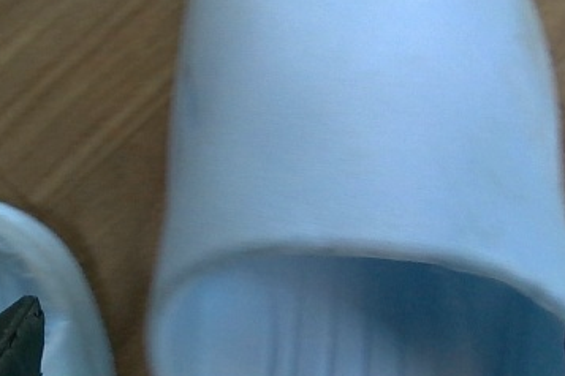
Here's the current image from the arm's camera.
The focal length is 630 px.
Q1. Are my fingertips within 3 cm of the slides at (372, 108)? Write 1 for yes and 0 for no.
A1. 0

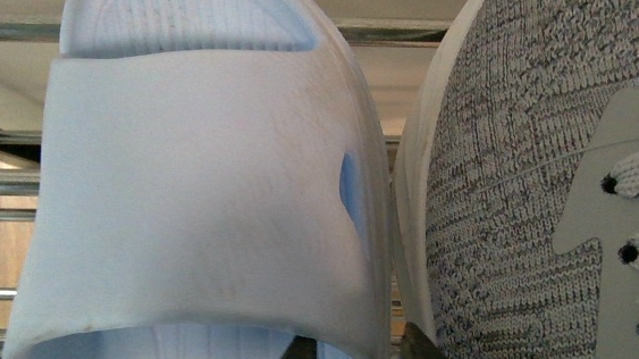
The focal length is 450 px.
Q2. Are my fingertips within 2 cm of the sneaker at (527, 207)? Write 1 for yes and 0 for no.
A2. 0

